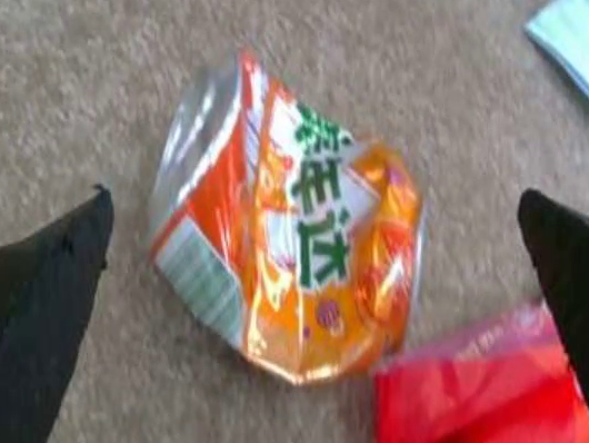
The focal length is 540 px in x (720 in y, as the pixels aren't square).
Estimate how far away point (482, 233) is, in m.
0.288
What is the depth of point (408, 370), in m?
0.210
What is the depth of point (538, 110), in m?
0.359
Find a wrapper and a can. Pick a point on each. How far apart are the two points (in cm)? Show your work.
Wrapper: pixel (473, 441), depth: about 19.7 cm
Can: pixel (287, 253), depth: about 21.0 cm
Gap in the image plane: about 8.5 cm
Depth gap = 21.0 - 19.7 = 1.3 cm
Total distance = sqrt(gap in the image plane^2 + depth gap^2) = sqrt(8.5^2 + 1.3^2) = 8.6 cm
